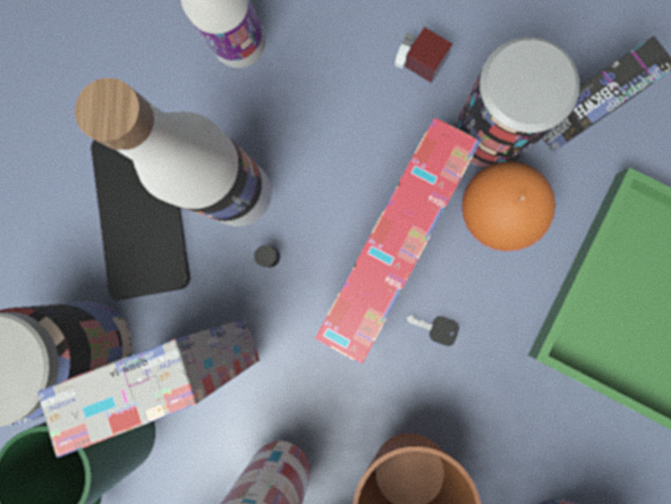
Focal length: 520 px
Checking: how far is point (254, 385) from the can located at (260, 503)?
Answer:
137mm.
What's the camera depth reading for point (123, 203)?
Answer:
471mm.
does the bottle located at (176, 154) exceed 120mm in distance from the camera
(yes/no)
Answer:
Yes.
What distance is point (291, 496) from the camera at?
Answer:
369mm.
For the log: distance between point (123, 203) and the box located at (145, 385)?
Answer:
222mm.
